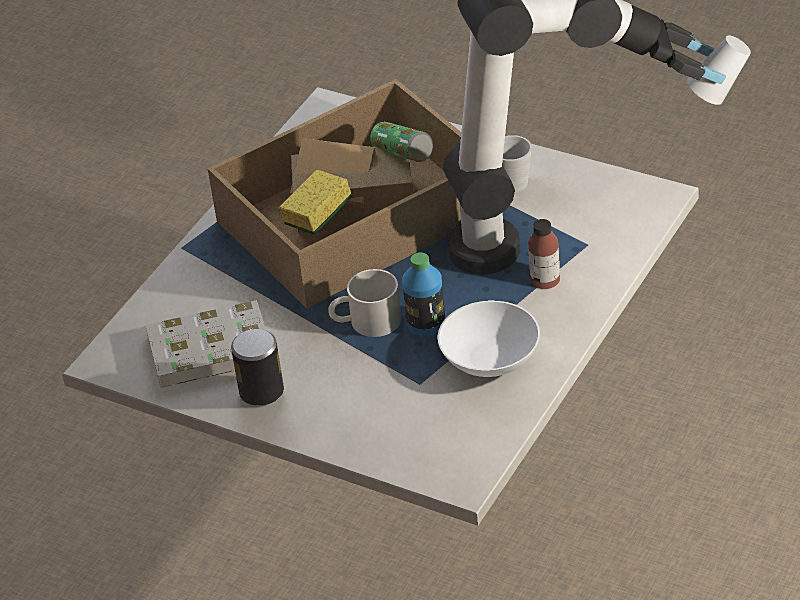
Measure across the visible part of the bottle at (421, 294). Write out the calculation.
Actual span ~ 6.3 cm
Edges: (404, 296), (442, 292)
Apparent span = sqrt((442 - 404)**2 + (296 - 292)**2) = 38 px
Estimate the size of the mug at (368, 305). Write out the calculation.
Actual span ~ 11.0 cm
Edges: (356, 330), (386, 272)
Apparent span = sqrt((386 - 356)**2 + (330 - 272)**2) = 65 px
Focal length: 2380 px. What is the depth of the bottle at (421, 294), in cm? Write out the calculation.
Depth = focal length * actual span / apparent span = 2380 * 6.3 / 38 = 394.6 cm
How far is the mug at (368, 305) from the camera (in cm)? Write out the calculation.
Depth = focal length * actual span / apparent span = 2380 * 11.0 / 65 = 402.8 cm
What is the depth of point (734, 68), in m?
3.99
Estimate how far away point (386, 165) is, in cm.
417.9
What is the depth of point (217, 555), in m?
4.85
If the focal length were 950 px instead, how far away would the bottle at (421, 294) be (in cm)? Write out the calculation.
Depth = focal length * actual span / apparent span = 950 * 6.3 / 38 = 157.5 cm
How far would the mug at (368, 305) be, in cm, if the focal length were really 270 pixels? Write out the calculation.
Depth = focal length * actual span / apparent span = 270 * 11.0 / 65 = 45.7 cm
